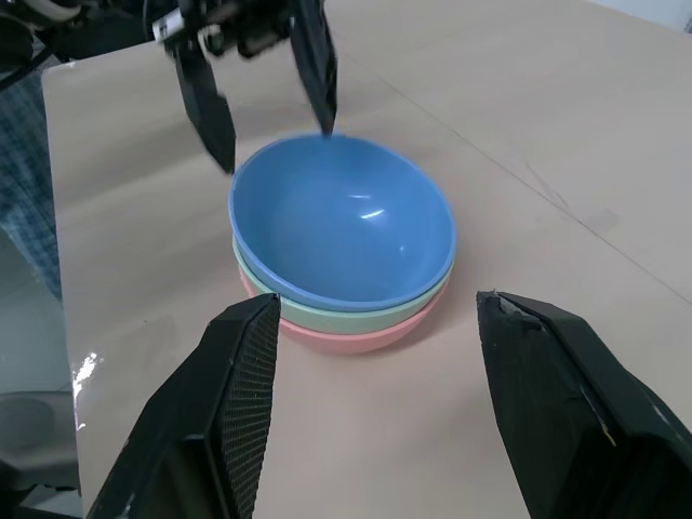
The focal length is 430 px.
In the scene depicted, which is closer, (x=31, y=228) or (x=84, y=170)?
(x=84, y=170)

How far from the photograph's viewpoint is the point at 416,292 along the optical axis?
0.223m

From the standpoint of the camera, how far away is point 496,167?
387 millimetres

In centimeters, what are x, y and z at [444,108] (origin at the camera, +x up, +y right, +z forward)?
(15.7, 11.6, 45.1)

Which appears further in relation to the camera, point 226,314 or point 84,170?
point 84,170

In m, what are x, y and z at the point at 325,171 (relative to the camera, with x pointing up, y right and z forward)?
(0.059, -0.007, 0.297)

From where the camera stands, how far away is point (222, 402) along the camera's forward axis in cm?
6.1

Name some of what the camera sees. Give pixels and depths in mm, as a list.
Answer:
- green bowl (355, 322): 220 mm

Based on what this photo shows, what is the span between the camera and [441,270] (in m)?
0.235

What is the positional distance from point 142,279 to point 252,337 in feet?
0.957

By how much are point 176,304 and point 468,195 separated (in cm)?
25.6

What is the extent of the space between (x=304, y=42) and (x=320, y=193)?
0.116 m

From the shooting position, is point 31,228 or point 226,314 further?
point 31,228

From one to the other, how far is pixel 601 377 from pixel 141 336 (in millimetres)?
302

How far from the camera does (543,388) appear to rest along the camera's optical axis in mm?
69

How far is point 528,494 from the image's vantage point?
7.3 centimetres

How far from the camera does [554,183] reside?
14.46 inches

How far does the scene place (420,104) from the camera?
460mm
